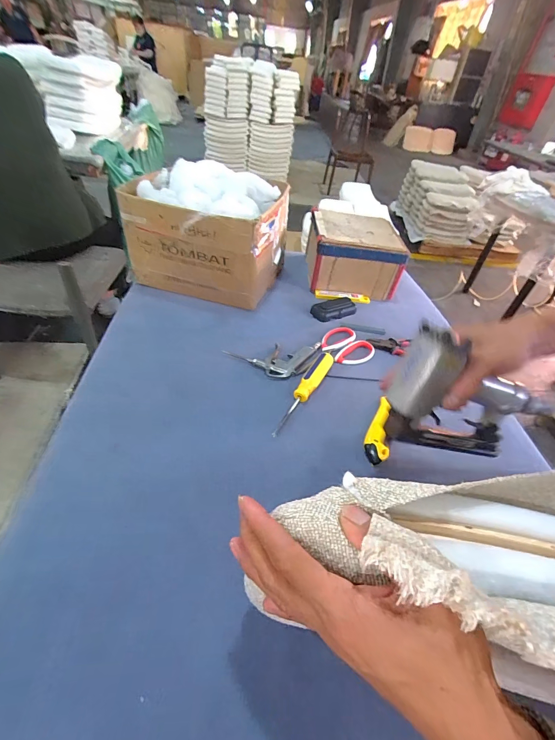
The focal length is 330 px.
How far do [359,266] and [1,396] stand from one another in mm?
1511

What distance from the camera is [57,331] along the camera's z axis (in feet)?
5.718

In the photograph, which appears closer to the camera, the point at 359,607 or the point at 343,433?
the point at 359,607

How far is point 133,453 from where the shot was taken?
465mm

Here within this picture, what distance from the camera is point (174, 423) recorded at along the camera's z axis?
1.658 feet

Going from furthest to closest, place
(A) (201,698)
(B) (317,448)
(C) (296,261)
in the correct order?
(C) (296,261)
(B) (317,448)
(A) (201,698)

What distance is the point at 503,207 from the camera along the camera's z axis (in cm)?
184.2

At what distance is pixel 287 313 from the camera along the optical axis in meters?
0.754

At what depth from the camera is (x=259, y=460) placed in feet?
1.581

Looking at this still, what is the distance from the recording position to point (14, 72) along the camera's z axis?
3.650 feet

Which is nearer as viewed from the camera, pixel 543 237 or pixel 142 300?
pixel 142 300

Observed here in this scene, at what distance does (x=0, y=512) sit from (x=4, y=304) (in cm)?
71.0

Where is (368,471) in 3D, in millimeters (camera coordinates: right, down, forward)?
(131, 147, 484)

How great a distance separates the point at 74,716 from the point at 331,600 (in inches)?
11.64

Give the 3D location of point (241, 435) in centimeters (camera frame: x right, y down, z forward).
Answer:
(-5.5, 9.9, 50.8)

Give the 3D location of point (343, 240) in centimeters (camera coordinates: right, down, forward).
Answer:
(15.0, -29.2, 75.9)

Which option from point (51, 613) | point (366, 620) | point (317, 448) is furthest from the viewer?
point (317, 448)

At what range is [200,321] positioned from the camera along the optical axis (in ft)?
2.223

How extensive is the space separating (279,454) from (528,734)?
35.7 centimetres

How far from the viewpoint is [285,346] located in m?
0.650

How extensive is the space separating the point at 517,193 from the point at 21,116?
7.146 ft

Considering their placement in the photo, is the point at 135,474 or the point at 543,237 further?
the point at 543,237

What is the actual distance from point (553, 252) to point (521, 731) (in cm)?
207.2
